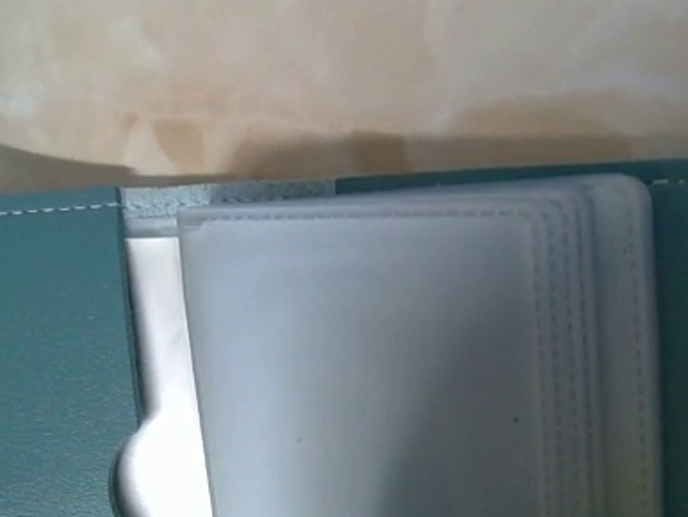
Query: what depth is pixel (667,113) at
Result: about 7.9 cm
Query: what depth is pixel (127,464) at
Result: about 12.9 cm
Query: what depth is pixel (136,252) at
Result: about 12.1 cm
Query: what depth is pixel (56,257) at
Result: about 12.6 cm
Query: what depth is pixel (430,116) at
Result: about 9.5 cm
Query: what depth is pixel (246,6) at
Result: about 10.8 cm
